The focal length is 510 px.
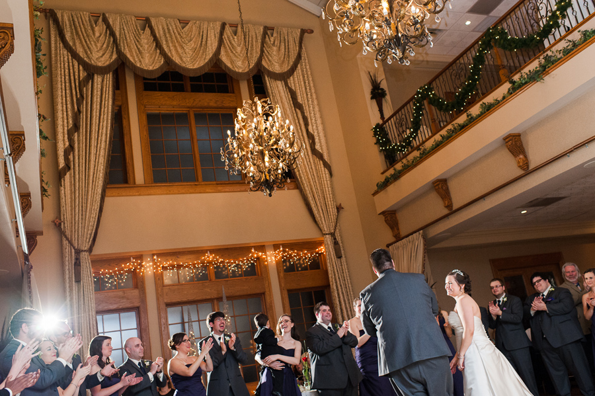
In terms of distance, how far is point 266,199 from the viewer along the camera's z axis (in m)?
9.64

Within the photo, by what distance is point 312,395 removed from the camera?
5555 mm

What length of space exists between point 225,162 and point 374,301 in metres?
6.86

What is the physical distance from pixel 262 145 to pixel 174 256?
3.69m

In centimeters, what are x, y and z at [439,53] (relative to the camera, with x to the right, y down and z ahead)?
(324, -329, 1164)

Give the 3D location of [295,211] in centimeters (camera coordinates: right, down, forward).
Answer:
(-3, 25, 976)

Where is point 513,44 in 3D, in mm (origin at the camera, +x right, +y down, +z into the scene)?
(2775, -1972, 6555)

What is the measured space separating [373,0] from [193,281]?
232 inches

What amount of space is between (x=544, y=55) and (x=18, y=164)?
599 cm

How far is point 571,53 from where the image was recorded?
562cm

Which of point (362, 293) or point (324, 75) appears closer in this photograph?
point (362, 293)

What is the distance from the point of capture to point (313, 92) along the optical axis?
34.3 feet

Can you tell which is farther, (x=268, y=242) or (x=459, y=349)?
(x=268, y=242)

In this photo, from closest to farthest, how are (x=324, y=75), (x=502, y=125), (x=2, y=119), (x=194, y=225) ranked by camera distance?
(x=2, y=119), (x=502, y=125), (x=194, y=225), (x=324, y=75)

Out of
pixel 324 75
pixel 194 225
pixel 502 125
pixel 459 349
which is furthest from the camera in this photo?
pixel 324 75

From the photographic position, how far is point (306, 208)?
984cm

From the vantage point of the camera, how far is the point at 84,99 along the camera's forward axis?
901 cm

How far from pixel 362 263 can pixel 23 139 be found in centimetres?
677

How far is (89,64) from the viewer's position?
9.01m

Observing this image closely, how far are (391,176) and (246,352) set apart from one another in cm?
402

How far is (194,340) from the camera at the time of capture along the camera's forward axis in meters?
8.79

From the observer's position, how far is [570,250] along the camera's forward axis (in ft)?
37.9

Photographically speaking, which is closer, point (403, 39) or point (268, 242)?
point (403, 39)
